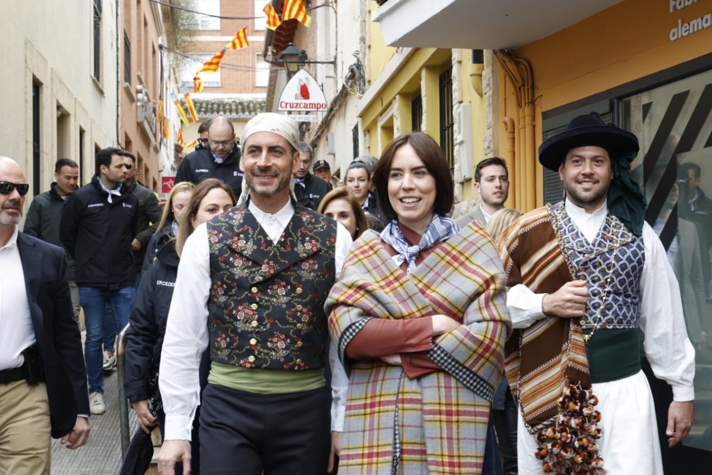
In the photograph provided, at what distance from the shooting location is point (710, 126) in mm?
6072

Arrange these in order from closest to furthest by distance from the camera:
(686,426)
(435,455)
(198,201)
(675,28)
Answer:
(435,455), (686,426), (198,201), (675,28)

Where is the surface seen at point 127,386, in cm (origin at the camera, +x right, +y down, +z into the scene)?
(-111, 73, 482)

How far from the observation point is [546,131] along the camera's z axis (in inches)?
319

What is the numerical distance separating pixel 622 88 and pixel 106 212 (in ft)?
15.8

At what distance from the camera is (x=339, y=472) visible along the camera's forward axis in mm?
3372

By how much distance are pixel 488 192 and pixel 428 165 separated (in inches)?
111

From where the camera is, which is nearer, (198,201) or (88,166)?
(198,201)

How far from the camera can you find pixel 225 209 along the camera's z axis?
5196 mm

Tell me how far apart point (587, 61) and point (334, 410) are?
4.61 m

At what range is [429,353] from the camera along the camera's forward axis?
3.29 m

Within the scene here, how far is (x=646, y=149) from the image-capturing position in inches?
266

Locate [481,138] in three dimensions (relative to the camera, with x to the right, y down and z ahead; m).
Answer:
(1.19, -0.94, 9.46)

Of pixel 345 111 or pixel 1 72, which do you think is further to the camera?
pixel 345 111

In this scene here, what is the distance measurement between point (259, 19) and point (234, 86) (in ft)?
20.7

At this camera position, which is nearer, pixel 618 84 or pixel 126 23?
pixel 618 84

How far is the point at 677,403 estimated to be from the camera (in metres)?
4.30

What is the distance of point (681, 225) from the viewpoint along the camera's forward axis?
6.36 m

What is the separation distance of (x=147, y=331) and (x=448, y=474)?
7.30 ft

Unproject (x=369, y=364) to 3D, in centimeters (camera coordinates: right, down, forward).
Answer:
(5, 44, 342)

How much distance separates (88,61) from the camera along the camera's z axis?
1625 centimetres

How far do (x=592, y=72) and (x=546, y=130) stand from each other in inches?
32.6

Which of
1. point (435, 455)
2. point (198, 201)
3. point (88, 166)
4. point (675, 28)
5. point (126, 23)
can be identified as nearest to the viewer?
point (435, 455)
